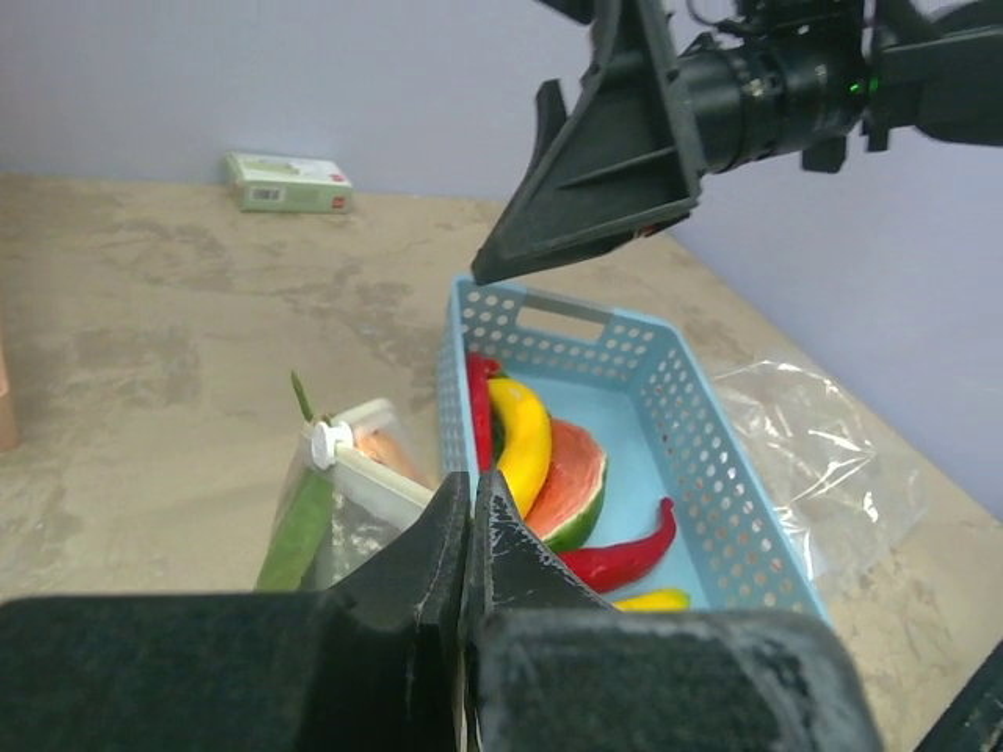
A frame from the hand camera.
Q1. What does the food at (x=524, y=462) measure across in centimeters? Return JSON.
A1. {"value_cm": 3.4}

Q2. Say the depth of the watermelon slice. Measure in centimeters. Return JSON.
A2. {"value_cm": 39.4}

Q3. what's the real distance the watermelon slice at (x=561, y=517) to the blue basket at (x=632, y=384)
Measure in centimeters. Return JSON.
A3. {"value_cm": 20.5}

